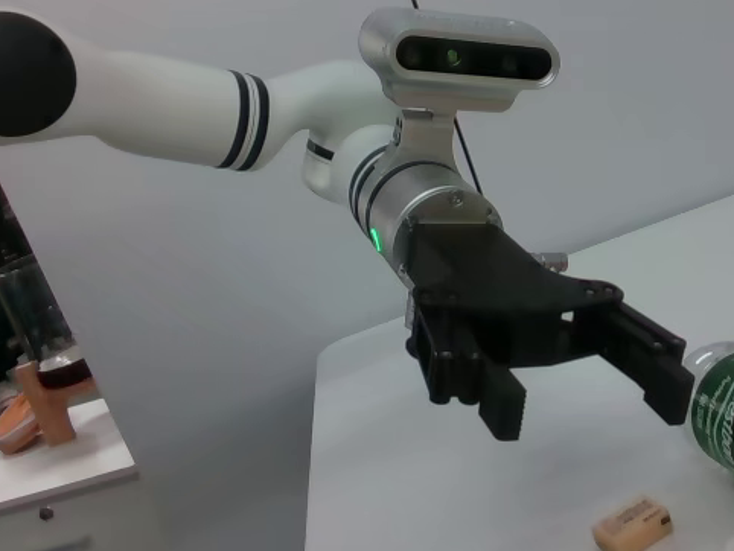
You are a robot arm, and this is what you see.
### Need to know how long the eraser is before moving on.
about 0.036 m

